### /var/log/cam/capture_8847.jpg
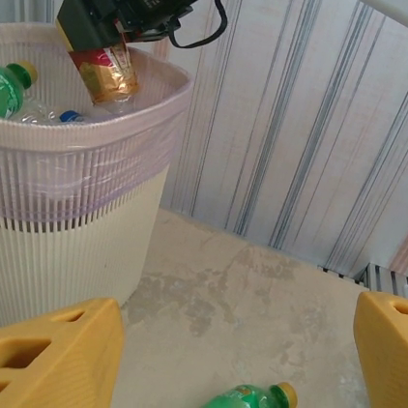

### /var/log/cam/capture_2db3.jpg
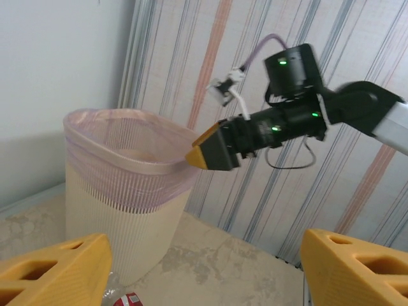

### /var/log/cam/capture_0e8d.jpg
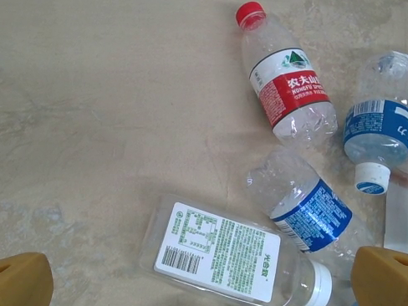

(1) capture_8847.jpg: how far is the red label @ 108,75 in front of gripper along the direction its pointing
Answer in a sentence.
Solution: Projected onto the approach axis, the distance from the fingertips to the red label @ 108,75 comes to 35 cm.
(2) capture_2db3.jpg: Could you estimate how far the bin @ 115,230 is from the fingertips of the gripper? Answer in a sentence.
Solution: The distance from the fingertips to the bin @ 115,230 is 39 cm.
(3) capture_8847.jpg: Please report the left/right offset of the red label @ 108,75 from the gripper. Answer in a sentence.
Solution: Laterally, the red label @ 108,75 lies away from the gripper tips by 14 cm left.
